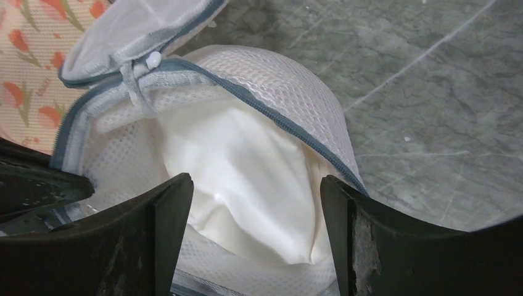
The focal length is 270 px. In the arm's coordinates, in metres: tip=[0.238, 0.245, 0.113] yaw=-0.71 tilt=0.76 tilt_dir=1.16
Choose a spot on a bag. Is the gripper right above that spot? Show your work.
Bag: at (245, 95)
Where the gripper would land: (291, 149)
Error right in the image ≈ -0.001 m
Error up in the image ≈ 0.047 m
Image right, in the arm's axes = (cos(yaw), sin(yaw)) = (cos(-0.71), sin(-0.71)) = (0.758, -0.652)
Image up, in the arm's axes = (-sin(yaw), cos(yaw)) = (0.652, 0.758)
Move = error right × image right + error up × image up = -0.001 × (0.758, -0.652) + 0.047 × (0.652, 0.758) = (0.030, 0.036) m
New position = tip + move = (0.238, 0.245) + (0.030, 0.036) = (0.268, 0.281) m
Distance to move = √(0.030² + 0.036²) = 0.047 m
Lined up (within 0.02 m)? 0.047 ≥ 0.02, so no
